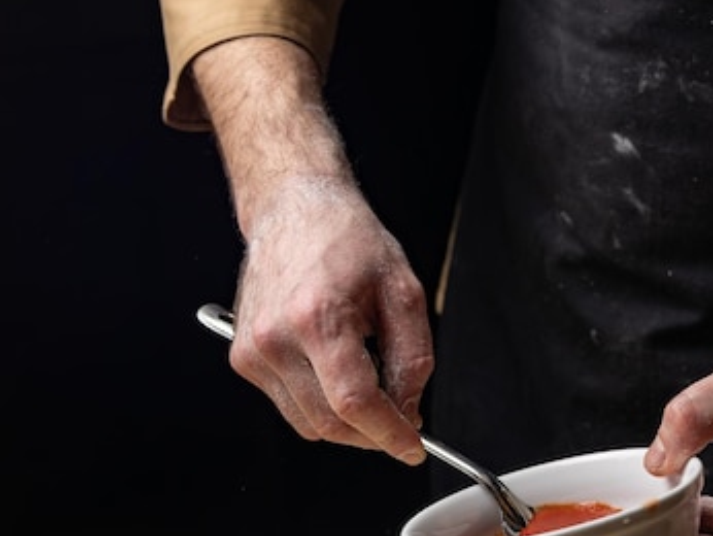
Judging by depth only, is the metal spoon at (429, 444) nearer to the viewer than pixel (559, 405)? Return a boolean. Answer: True
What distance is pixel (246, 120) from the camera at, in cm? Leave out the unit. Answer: 140.8
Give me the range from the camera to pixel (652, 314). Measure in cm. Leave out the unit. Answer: 148.9
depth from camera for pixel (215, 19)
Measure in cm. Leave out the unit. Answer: 144.3
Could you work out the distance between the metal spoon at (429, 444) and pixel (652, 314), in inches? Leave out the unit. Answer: 11.0
